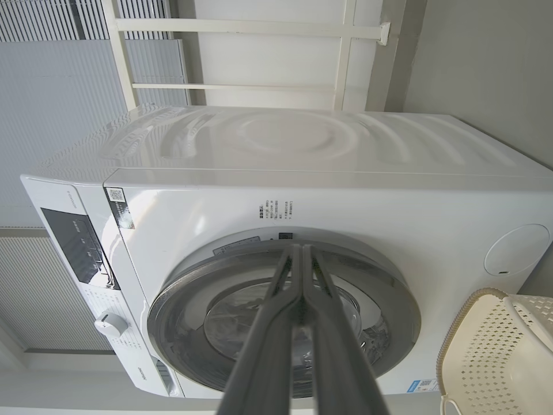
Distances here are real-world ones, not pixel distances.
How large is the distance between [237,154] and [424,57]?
0.703m

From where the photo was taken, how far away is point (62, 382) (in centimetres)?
165.5

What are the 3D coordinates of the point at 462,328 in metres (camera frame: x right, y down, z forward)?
(0.315, 0.206, 0.449)

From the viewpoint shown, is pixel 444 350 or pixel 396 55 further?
pixel 396 55

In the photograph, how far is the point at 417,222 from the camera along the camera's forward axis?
14.21 inches

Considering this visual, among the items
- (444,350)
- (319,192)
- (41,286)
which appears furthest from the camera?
(41,286)

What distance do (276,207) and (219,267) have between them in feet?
0.341

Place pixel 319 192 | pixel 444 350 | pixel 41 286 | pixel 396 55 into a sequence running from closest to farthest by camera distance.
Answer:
pixel 319 192
pixel 444 350
pixel 396 55
pixel 41 286

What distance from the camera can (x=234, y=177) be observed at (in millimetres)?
368

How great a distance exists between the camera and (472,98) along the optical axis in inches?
23.03

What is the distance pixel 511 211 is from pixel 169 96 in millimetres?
1073

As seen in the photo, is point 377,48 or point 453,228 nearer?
point 453,228

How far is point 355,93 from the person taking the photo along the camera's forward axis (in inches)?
40.33

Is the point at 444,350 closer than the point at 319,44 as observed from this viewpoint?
Yes

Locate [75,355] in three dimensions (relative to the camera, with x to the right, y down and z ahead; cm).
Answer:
(-125.8, 92.8, 178.8)

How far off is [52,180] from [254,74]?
0.814m

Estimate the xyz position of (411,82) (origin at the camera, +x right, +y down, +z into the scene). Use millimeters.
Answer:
(430, -398, 857)

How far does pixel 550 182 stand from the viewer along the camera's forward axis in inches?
13.71

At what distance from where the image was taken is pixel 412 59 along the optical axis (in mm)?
837

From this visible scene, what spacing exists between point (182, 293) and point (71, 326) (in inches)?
70.38

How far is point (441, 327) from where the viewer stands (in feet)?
1.575

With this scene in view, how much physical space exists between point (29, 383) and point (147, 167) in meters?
2.090

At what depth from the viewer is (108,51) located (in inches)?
37.71
